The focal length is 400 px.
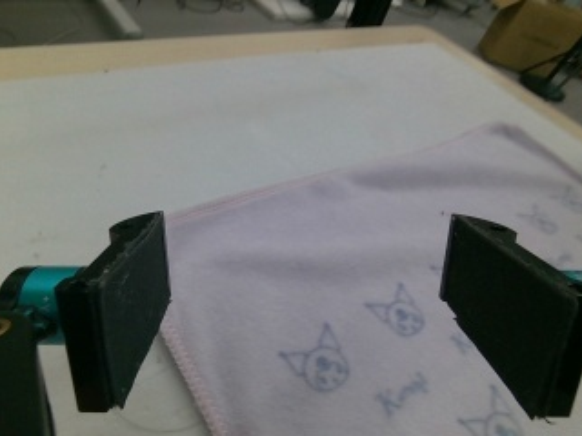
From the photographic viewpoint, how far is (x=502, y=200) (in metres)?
0.296

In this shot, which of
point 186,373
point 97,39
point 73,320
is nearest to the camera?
point 73,320

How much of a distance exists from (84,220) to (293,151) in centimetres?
13.6

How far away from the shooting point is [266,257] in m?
0.199

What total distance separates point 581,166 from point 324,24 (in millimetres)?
2004

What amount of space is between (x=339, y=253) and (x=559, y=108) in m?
2.649

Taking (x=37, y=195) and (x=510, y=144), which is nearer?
(x=37, y=195)

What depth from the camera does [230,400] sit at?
14.9cm

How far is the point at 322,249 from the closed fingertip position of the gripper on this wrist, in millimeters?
101

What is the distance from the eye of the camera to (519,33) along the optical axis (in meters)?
2.385

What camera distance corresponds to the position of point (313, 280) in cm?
19.8

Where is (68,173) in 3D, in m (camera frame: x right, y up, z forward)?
(-0.115, 0.023, 0.197)

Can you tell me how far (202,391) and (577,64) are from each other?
10.093ft

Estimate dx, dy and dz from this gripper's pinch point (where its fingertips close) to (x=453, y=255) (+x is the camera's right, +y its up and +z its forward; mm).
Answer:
(38, -2, -11)

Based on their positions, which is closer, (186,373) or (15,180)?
(186,373)

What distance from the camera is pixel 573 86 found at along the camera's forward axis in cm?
263.0

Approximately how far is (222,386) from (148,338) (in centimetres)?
7.8

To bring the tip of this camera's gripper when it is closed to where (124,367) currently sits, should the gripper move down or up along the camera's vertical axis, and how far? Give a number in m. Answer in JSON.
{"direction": "down", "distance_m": 0.021}

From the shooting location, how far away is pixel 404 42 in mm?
497

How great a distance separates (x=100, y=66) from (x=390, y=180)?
0.226 m

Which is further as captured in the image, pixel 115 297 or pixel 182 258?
pixel 182 258

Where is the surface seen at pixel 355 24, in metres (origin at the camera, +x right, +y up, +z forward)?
(0.206, 0.624, 1.281)

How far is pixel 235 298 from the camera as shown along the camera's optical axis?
0.584ft

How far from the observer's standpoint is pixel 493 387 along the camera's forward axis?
18.8 centimetres

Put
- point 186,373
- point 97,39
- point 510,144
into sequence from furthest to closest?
point 97,39 > point 510,144 > point 186,373

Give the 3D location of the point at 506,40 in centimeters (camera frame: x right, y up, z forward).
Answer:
(128.6, 106.3, 242.7)

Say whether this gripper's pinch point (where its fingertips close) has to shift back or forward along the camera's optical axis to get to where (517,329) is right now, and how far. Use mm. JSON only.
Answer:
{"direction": "back", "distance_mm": 36}
